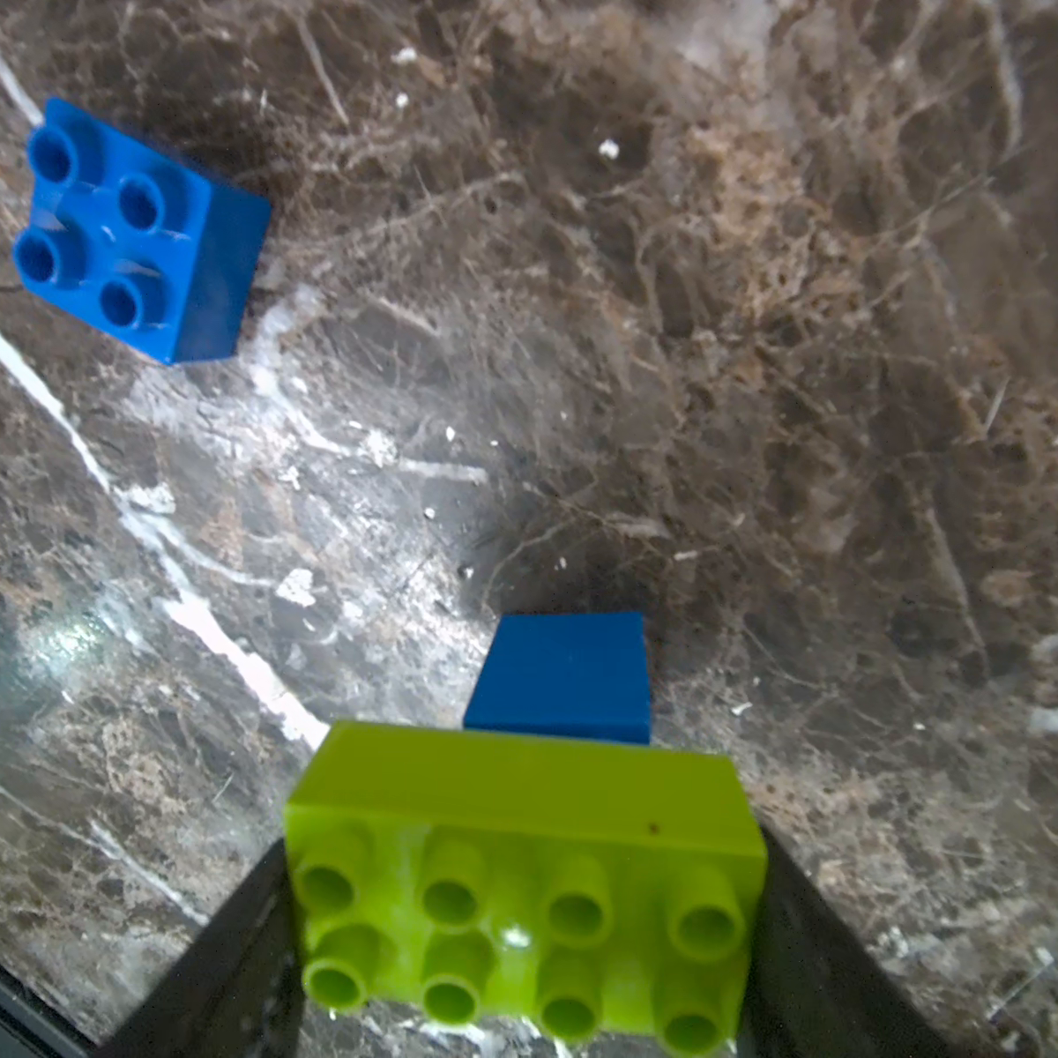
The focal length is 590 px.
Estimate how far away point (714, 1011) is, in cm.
7.8
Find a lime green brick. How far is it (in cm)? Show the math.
Pixel: (525, 875)
Edge pixels: (288, 859), (755, 910)
Size in the image = √((755 - 288)² + (910 - 859)²) = 470 px
Actual size ≈ 6.2 cm
Depth = focal length · actual size / size in the image = 590 · 6.2 / 470 = 7.8 cm
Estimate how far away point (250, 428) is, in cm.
13.3
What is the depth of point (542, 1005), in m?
0.079
